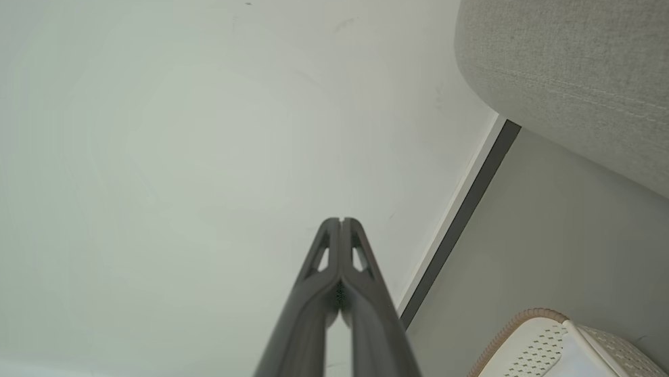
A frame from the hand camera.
Need the closer of the spot at pixel x=661, y=244 and the spot at pixel x=96, y=230 to the camera.
Options: the spot at pixel x=661, y=244 | the spot at pixel x=96, y=230
the spot at pixel x=661, y=244

Work out how far the spot at pixel x=279, y=129 is from the camera's viewpoint.
Options: 0.660 m | 1.044 m
0.660 m

dist the spot at pixel x=151, y=216 to the spot at pixel x=96, y=230?
Options: 0.131 m | 0.076 m | 0.224 m
0.131 m

How far from the camera would you say the spot at pixel x=151, y=216 is?
Options: 1.383 m | 0.719 m | 2.660 m | 5.118 m
0.719 m

